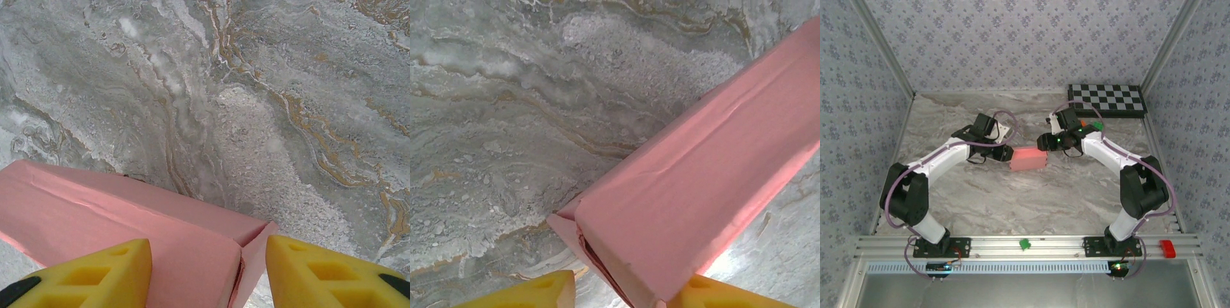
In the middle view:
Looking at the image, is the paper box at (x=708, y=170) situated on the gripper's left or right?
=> right
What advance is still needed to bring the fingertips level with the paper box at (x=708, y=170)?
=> 1.7 cm
